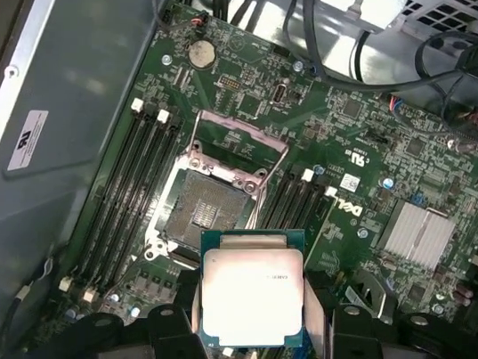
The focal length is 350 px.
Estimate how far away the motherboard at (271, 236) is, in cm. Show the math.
Actual span: about 31.2 cm
Edge pixels: (99, 169), (458, 309)
Span in the image = sqrt((458 - 99)^2 + (309 - 169)^2) = 385 px
Distance = focal length * actual span / span in the image = 350 * 31.2 / 385 = 28.4 cm
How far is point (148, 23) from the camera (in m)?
0.257
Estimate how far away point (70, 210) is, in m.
0.270
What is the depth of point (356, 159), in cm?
27.8
